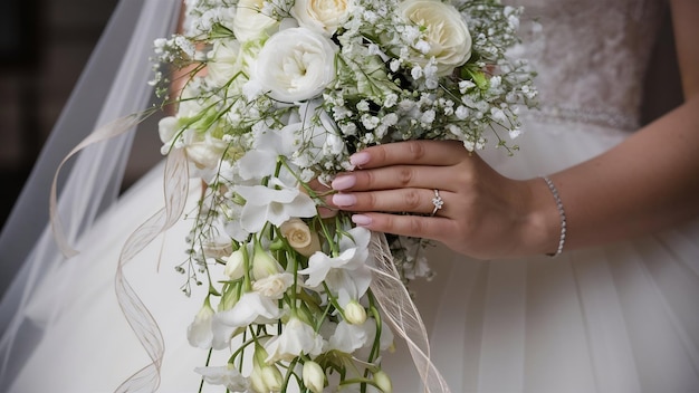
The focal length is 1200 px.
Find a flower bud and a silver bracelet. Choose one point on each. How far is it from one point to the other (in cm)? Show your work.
Flower bud: at (300, 237), depth: about 83.3 cm
Silver bracelet: at (559, 213), depth: about 97.7 cm
Offset in the image plane: about 20.6 cm
Depth offset = 97.7 - 83.3 = 14.4 cm
Straight-line distance = sqrt(offset in the image plane^2 + depth offset^2) = sqrt(20.6^2 + 14.4^2) = 25.1 cm
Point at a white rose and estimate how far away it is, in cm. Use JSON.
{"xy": [296, 65], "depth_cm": 82.8}
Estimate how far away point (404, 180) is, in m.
0.864
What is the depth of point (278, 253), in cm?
84.6
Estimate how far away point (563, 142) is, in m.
1.165
